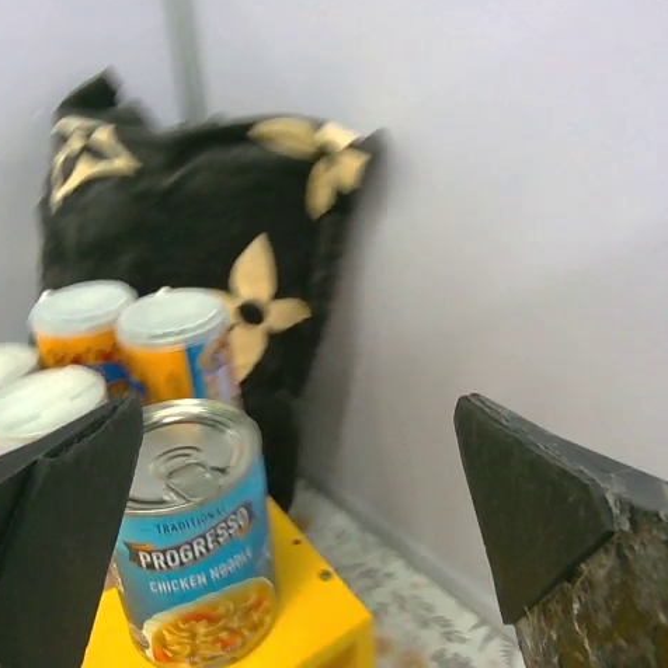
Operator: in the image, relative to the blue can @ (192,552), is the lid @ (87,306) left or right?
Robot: left
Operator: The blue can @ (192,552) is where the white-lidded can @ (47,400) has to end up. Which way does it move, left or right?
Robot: right
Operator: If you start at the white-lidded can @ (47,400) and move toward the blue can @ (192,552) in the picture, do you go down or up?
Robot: down
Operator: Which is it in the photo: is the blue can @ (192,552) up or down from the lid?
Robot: down
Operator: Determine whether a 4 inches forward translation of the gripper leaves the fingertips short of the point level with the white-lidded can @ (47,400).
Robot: no
